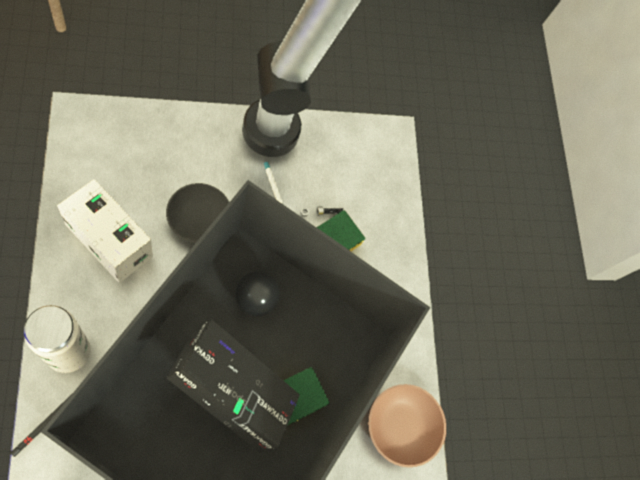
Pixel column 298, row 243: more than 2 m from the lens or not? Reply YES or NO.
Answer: NO
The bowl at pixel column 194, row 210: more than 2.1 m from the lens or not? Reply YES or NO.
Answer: NO
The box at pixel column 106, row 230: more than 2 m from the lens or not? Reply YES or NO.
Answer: NO
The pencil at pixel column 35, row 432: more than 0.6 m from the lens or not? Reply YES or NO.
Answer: YES
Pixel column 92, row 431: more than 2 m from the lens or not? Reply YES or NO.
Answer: NO
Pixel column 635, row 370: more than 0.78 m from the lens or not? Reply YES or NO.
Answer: YES
